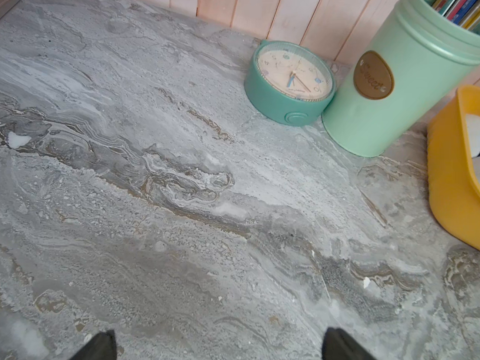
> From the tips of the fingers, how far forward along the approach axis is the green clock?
About 293 millimeters along the axis.
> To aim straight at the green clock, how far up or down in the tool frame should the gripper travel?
63 millimeters up in the wrist view.
